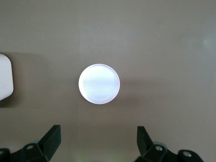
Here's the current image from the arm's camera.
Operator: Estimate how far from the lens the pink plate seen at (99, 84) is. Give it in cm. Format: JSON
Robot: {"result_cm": 60.3}
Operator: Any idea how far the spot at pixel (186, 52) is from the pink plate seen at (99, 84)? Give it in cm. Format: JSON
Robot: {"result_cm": 41.9}
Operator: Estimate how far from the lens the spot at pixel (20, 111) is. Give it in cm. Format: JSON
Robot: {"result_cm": 62.8}
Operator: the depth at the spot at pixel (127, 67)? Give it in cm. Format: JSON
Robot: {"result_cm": 59.3}
